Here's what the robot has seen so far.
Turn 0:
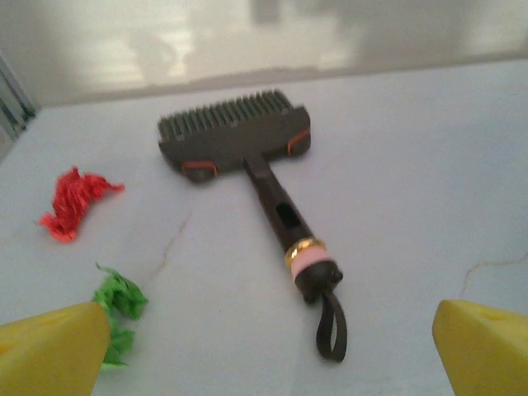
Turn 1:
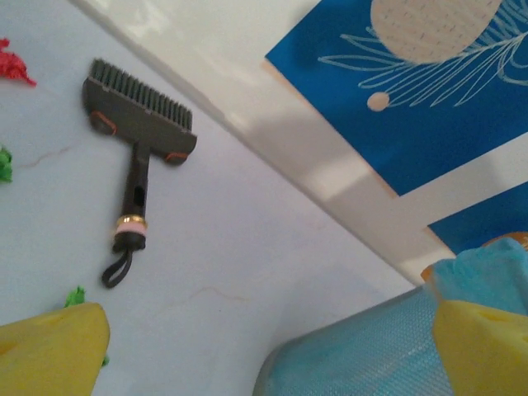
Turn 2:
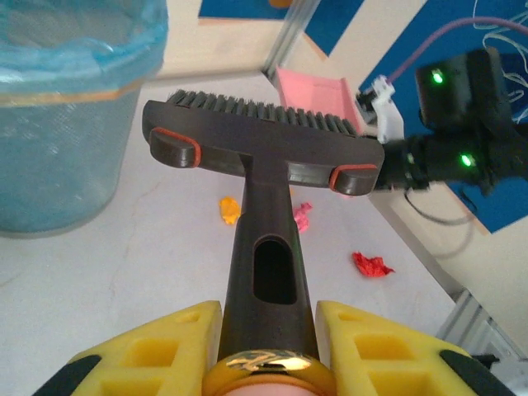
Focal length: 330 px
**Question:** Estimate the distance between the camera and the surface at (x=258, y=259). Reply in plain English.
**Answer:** I'd estimate 10.0cm.

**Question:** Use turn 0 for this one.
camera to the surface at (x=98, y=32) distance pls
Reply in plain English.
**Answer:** Roughly 39.6cm from the viewpoint.

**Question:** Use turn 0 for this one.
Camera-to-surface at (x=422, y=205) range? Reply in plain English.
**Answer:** Roughly 26.0cm from the viewpoint.

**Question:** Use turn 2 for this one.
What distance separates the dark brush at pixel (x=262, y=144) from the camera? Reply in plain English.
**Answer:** Roughly 17.1cm from the viewpoint.

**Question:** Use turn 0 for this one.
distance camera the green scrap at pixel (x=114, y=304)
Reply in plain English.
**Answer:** The green scrap at pixel (x=114, y=304) sits about 20.2cm away.

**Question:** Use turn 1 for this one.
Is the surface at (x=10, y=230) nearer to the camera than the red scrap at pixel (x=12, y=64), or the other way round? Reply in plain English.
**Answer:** Closer: the surface at (x=10, y=230)

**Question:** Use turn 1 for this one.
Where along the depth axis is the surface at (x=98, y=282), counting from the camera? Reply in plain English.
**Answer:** Around 29.0cm.

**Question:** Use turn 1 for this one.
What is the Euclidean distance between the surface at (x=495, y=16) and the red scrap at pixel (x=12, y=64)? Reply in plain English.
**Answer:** Around 59.9cm.

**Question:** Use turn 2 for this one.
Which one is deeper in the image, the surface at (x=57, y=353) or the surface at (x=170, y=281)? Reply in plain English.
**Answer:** The surface at (x=170, y=281), it's more distant.

